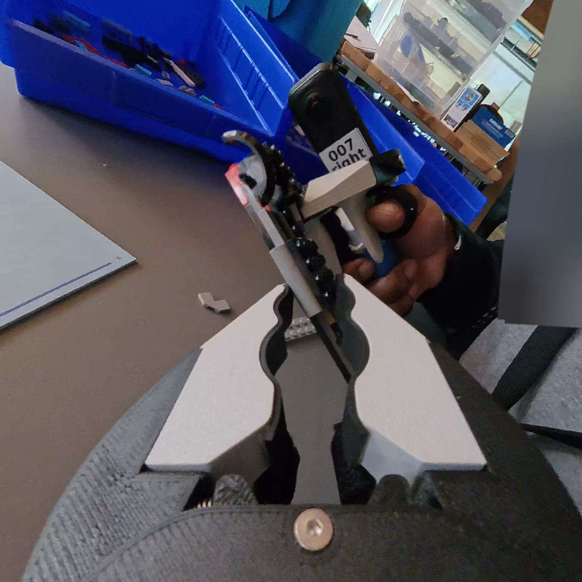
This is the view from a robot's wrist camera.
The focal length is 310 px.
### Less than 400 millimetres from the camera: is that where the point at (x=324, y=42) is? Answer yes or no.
no

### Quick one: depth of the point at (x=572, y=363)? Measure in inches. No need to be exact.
approx. 6 inches

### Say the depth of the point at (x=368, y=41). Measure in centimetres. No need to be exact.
approx. 159 centimetres

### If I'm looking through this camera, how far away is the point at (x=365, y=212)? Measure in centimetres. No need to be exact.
approx. 20 centimetres

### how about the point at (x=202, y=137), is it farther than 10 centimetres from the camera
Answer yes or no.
yes

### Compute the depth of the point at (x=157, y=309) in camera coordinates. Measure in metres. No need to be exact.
approx. 0.19 metres

